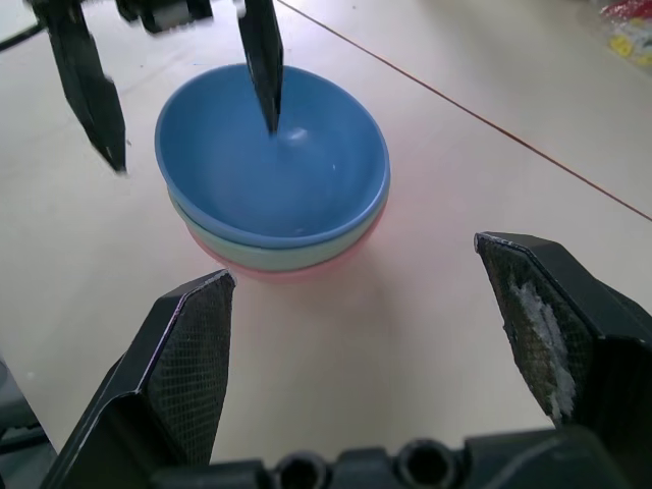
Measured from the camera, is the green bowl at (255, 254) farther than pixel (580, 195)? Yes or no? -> No.
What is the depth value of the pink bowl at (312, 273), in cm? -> Depth: 23.6 cm.
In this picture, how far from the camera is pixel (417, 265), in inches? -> I'd estimate 10.9 in.
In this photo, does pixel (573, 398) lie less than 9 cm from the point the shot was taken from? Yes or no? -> Yes.
